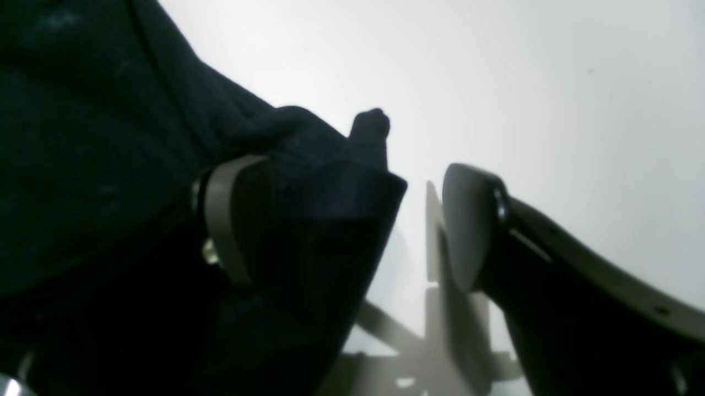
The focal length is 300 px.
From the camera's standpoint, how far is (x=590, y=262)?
60 millimetres

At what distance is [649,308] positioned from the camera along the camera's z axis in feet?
0.16

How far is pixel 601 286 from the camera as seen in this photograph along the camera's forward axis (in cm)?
5.4

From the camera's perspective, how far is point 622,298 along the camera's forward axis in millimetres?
51
